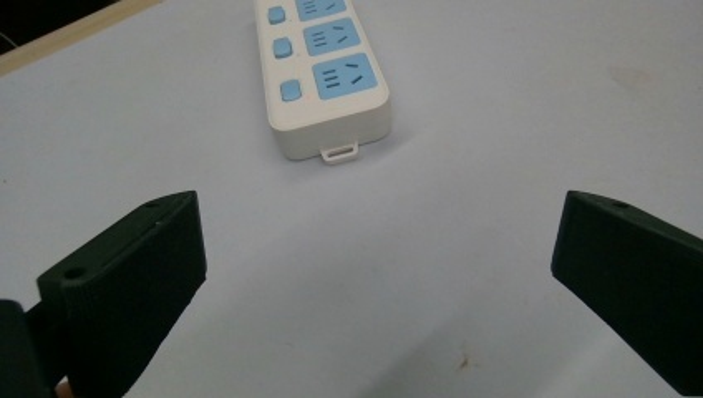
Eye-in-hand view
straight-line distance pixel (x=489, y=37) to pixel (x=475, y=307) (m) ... 0.197
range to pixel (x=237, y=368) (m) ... 0.161
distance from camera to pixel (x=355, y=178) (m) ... 0.208
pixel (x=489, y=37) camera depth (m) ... 0.258
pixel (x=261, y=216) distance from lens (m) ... 0.203
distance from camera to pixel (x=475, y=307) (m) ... 0.161
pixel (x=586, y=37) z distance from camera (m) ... 0.244
